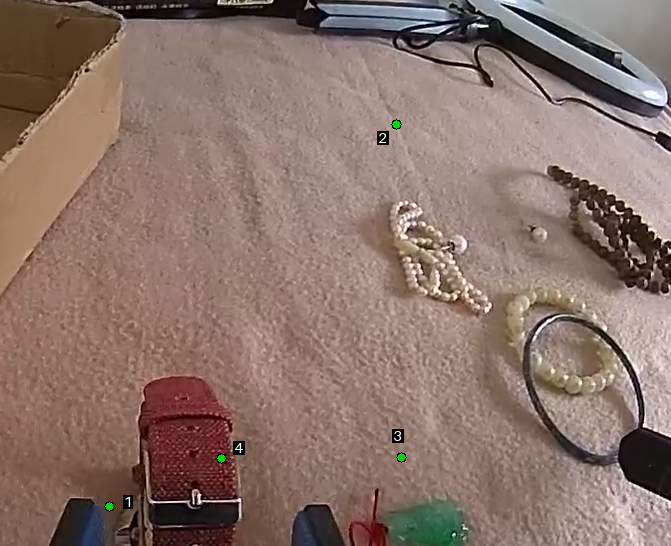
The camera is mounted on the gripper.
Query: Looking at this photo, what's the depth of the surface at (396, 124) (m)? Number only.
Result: 0.371
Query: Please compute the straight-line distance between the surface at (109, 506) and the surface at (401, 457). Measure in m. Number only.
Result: 0.097
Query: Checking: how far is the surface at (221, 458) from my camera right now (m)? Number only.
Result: 0.125
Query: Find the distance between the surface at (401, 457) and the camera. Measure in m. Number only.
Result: 0.200
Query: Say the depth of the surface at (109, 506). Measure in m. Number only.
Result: 0.158
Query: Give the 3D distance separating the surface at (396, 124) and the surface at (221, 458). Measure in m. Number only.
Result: 0.285
